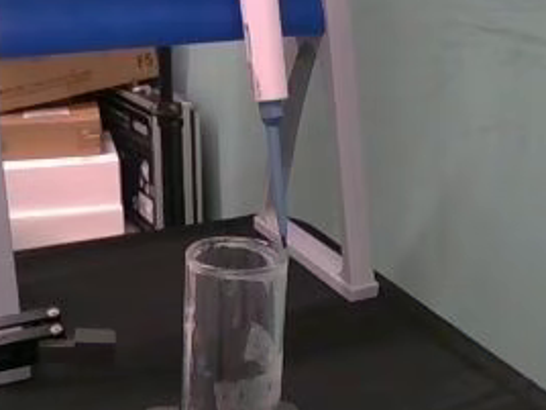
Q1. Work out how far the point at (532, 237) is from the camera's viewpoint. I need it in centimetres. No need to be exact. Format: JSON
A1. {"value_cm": 94}

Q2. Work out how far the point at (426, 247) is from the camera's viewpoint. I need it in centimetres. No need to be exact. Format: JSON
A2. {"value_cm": 112}

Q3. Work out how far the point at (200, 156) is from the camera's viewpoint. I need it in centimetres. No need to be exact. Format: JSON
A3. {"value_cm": 175}

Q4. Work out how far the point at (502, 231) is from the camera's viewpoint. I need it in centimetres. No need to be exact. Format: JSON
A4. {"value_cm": 98}

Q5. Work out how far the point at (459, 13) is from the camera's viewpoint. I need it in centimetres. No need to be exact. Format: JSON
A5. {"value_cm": 98}

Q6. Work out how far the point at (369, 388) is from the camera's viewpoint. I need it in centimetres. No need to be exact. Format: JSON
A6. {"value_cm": 54}

